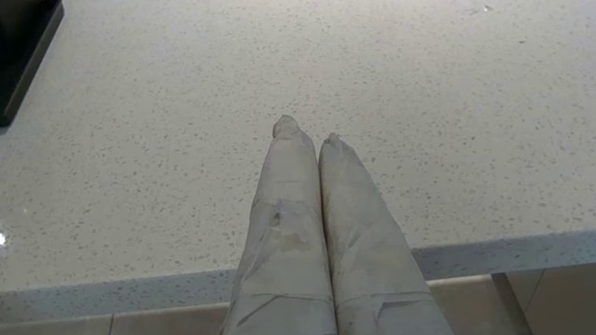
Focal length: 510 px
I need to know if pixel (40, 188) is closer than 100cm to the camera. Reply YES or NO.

YES

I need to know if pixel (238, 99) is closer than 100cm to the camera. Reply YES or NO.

YES

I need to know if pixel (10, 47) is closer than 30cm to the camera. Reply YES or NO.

NO

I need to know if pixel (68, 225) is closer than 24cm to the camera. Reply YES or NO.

NO

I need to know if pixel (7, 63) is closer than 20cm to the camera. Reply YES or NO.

NO

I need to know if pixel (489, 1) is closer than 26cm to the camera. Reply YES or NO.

NO

